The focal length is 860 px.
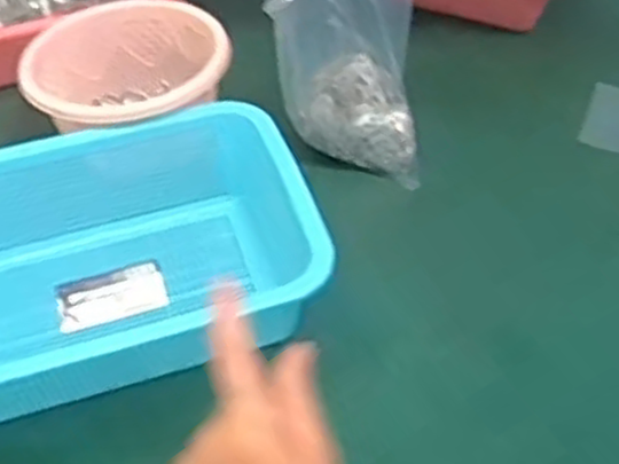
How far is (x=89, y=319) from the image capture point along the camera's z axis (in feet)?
1.811

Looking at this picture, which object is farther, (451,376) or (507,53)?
(507,53)

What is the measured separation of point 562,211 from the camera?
0.610 meters

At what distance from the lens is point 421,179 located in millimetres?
627

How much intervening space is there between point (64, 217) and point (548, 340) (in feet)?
1.072

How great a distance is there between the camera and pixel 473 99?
2.235ft

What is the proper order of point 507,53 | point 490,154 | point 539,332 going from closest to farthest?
point 539,332
point 490,154
point 507,53

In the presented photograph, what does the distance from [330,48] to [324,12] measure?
2.9 centimetres

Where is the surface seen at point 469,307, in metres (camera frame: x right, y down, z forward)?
(0.102, 0.048, 0.552)

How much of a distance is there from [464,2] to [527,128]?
137 millimetres

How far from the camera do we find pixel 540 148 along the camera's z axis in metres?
0.658

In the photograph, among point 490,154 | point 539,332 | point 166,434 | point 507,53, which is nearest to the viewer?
point 166,434

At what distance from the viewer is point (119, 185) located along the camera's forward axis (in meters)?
0.593

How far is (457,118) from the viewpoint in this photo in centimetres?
66.2

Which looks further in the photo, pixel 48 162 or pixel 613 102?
pixel 613 102

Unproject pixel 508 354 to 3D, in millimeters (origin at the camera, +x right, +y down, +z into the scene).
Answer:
(122, 75, 535)

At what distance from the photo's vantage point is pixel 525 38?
77.2cm

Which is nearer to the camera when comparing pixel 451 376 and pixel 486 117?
pixel 451 376

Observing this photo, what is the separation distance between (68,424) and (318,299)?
0.169m

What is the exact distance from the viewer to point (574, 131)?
0.667 meters

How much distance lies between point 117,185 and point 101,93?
5.04 inches

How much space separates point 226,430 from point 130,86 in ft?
1.367

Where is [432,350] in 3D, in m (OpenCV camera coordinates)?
(0.078, 0.074, 0.548)
